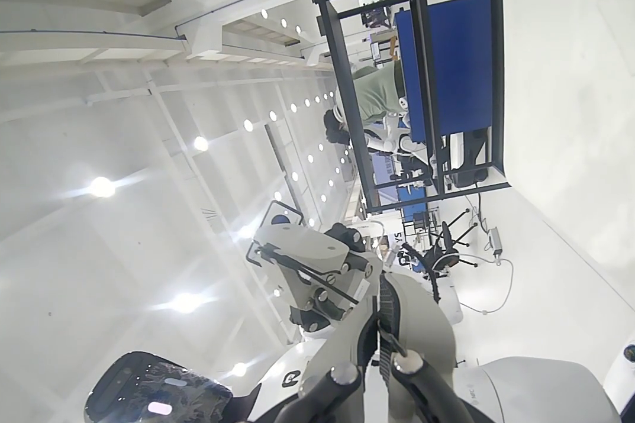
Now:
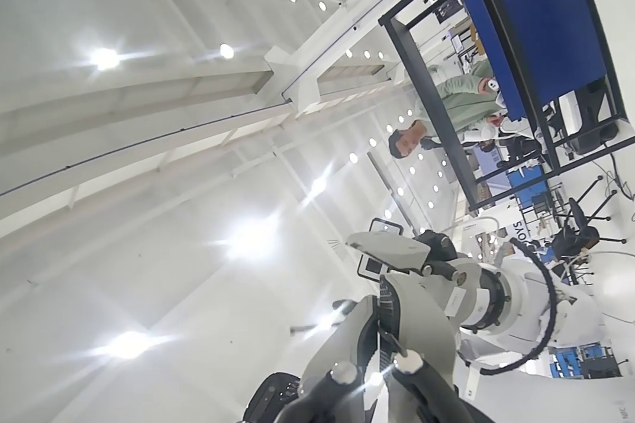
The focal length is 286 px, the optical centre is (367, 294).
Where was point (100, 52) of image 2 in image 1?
out of view
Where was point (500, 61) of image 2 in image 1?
[415, 85]
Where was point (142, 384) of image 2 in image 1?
out of view
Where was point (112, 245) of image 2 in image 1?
out of view
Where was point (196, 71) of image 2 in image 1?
out of view
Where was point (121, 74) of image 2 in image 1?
out of view
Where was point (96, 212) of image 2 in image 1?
out of view
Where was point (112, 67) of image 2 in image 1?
out of view
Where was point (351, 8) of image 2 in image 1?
out of view
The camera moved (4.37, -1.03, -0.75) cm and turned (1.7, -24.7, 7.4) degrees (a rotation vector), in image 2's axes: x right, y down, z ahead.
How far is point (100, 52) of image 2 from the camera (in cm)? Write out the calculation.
Same point in image 1: out of view, so can't triangulate
Depth by eye ≈ 256.3 cm
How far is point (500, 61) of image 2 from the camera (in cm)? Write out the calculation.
Same point in image 1: (415, 85)
Lens distortion: too large to triangulate
Depth by eye ≈ 136.0 cm
